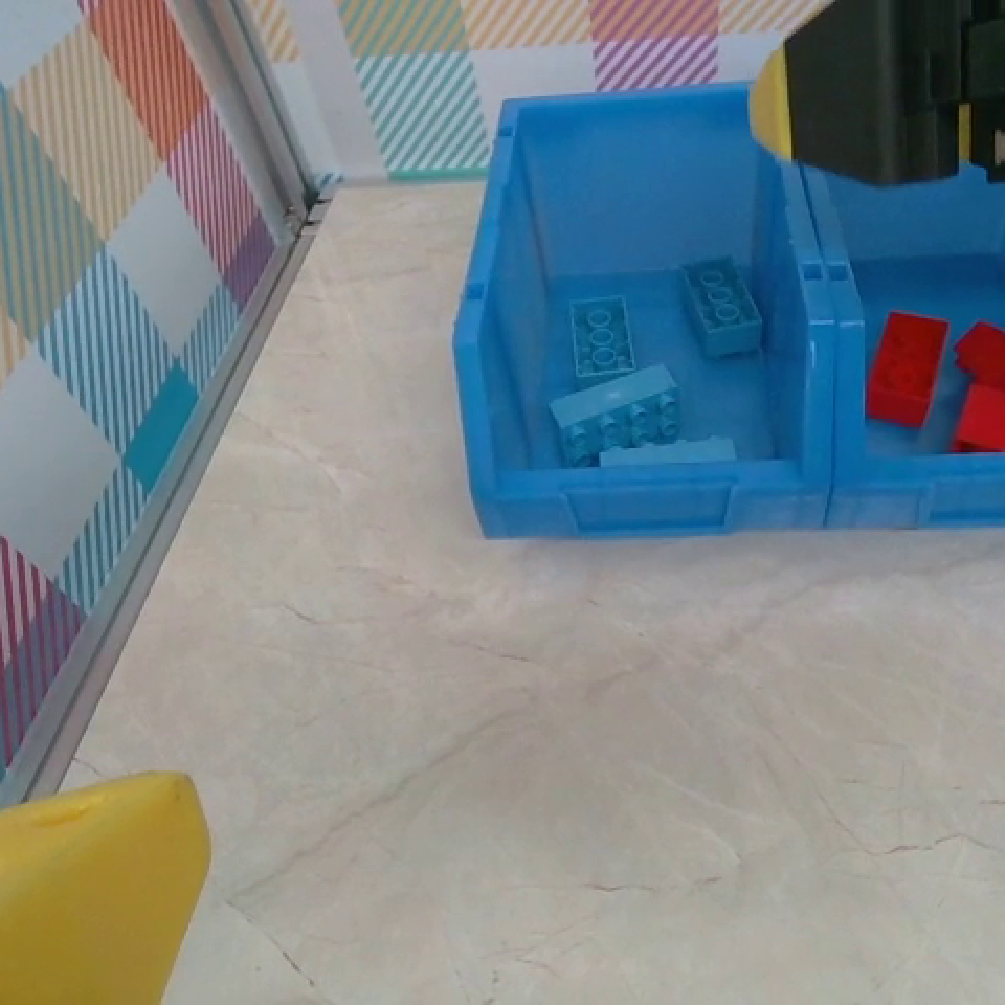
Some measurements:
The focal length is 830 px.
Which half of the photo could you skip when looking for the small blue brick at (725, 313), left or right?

Left.

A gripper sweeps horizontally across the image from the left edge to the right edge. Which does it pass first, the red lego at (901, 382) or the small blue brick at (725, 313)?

The small blue brick.

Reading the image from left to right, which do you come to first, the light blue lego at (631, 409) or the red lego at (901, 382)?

The light blue lego.

